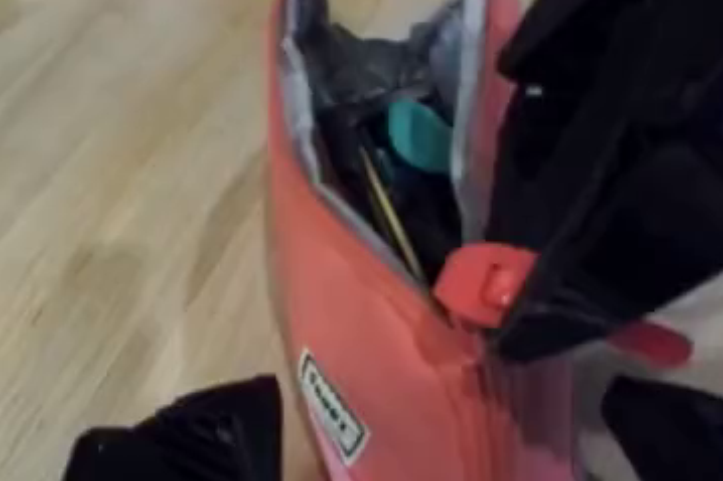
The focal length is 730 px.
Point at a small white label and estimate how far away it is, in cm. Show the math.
Location: (345, 427)
Endpoints: (300, 361), (360, 452)
Size in pixels = sqrt((360 - 300)^2 + (452 - 361)^2) = 109 px
True size ≈ 3.6 cm
Depth = focal length * true size / size in pixels = 730 * 3.6 / 109 = 24.1 cm
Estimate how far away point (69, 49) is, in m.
0.377
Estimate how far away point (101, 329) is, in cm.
29.8
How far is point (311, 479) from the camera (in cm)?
26.5
